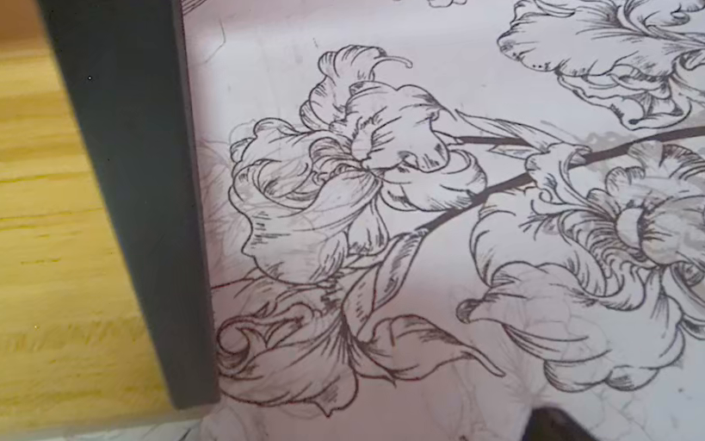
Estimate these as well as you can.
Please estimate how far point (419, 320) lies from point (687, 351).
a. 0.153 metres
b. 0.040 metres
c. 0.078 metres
c
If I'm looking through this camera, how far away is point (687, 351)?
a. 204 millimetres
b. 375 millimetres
a
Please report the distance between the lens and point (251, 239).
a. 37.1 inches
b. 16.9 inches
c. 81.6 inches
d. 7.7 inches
d
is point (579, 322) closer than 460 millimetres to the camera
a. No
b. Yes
b
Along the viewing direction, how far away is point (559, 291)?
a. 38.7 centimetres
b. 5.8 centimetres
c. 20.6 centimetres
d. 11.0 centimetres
c
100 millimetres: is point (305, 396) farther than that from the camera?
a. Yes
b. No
a
